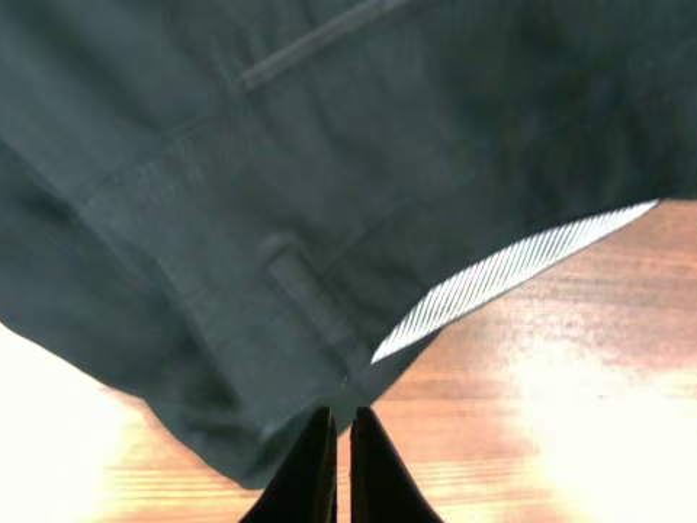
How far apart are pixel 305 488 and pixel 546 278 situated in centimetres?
19.4

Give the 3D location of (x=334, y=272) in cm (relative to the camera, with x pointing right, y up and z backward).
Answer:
(-0.6, -0.5, -20.2)

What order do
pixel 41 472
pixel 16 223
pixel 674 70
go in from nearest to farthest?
pixel 16 223 → pixel 674 70 → pixel 41 472

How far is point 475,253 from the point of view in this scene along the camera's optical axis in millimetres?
208

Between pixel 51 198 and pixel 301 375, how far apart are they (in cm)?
12.4

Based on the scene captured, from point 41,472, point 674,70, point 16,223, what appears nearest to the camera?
point 16,223

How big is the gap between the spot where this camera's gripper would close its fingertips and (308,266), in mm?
109

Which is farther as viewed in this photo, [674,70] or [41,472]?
[41,472]

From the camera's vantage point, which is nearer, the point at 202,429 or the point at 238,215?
the point at 238,215

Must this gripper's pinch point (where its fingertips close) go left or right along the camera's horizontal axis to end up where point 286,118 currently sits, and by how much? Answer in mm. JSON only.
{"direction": "left", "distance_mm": 22}

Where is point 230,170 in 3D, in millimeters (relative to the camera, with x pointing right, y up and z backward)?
(-45, 34, -177)

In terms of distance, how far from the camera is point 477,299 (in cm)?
21.8

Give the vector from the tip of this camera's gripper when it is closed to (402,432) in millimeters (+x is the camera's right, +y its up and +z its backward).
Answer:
(30, -58, -158)

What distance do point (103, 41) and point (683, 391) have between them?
350 mm

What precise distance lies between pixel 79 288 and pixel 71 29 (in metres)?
0.092

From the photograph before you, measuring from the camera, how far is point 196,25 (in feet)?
0.506

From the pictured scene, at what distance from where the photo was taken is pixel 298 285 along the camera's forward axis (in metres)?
0.201

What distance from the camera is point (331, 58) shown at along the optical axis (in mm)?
167

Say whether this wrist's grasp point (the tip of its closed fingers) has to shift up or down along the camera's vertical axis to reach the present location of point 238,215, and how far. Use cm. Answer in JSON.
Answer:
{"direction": "up", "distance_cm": 5.2}

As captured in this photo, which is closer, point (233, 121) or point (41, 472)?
point (233, 121)

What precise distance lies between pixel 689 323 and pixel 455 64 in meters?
0.203

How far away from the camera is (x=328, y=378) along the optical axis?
221mm

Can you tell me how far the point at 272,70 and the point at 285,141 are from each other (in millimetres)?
25

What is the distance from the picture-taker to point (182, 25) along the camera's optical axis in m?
0.153

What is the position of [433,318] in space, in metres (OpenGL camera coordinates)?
(0.039, -0.027, -0.218)

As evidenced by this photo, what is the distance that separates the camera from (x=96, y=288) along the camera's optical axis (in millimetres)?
184

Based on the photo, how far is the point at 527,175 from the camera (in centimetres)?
20.0
